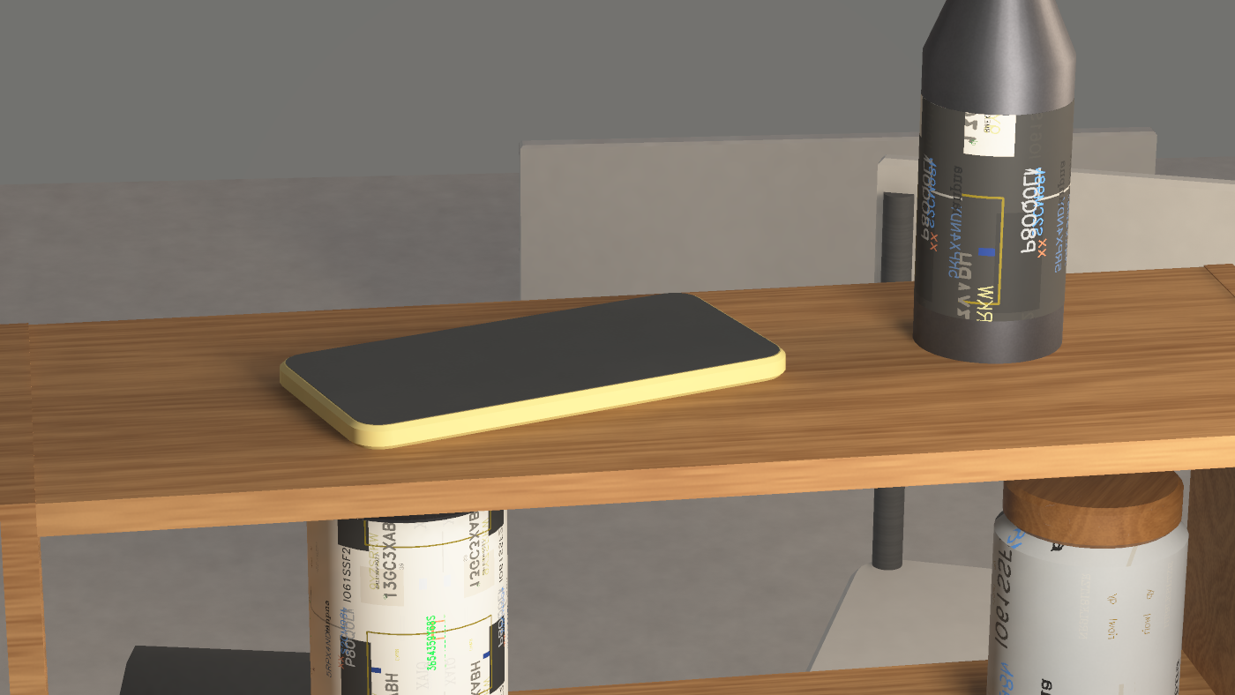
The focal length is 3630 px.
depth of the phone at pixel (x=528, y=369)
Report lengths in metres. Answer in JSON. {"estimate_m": 1.18}
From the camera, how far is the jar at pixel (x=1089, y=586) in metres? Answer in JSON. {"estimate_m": 1.24}
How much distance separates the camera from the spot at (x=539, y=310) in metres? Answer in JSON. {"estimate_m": 1.26}
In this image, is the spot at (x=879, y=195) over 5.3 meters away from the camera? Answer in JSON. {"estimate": false}
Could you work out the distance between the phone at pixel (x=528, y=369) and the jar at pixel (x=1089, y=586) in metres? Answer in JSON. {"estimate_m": 0.21}
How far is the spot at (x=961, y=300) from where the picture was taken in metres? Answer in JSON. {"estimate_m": 1.21}
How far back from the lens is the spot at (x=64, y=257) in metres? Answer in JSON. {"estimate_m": 5.64}
